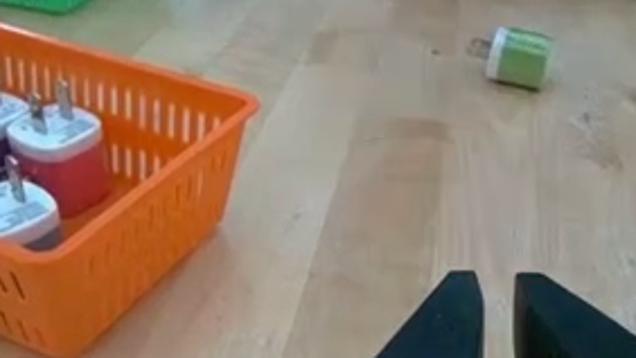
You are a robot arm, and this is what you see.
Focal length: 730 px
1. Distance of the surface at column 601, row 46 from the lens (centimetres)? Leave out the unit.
48.5
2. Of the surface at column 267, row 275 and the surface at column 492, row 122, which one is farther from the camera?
surface at column 492, row 122
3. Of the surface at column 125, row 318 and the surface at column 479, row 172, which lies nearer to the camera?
surface at column 125, row 318
